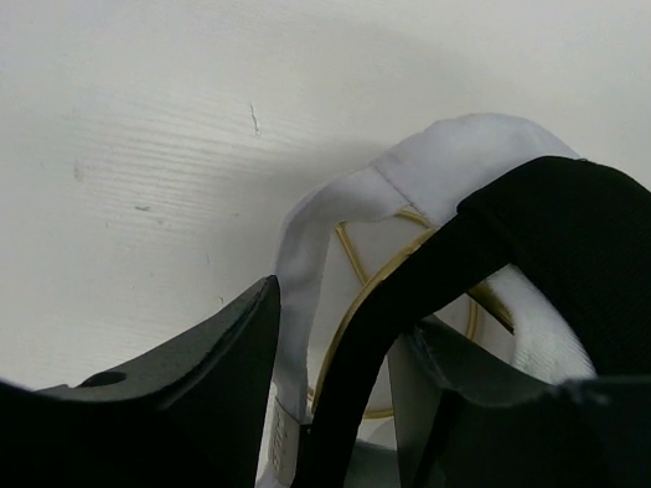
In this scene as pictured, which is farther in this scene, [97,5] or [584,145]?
[584,145]

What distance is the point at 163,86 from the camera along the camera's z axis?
29.7 centimetres

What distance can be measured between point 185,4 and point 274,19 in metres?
0.054

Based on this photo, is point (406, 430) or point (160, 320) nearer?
point (406, 430)

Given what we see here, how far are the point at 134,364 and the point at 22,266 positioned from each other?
0.838 ft

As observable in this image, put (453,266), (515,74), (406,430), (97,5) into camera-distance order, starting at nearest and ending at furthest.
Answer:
(406,430), (453,266), (97,5), (515,74)

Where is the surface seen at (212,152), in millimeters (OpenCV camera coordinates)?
(-70, -57, 306)

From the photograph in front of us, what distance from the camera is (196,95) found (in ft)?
0.988

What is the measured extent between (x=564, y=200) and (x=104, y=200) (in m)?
0.263

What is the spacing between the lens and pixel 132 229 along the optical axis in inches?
11.93

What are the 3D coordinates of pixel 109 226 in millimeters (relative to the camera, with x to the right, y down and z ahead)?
(-130, -11, 300)

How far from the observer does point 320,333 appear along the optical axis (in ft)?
1.074

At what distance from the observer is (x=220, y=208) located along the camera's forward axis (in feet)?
1.020

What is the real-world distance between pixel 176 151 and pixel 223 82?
0.171 ft

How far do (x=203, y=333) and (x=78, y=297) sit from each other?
0.781 ft

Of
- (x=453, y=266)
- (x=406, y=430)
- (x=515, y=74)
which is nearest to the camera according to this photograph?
(x=406, y=430)

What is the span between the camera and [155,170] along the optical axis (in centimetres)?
30.2

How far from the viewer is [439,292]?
4.50 inches

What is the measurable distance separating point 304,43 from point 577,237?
24.3 centimetres

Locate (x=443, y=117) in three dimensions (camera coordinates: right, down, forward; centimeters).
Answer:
(8.1, -8.8, 33.0)

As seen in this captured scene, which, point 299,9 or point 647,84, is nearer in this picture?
point 299,9

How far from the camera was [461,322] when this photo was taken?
0.319 m

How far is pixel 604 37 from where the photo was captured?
0.344m
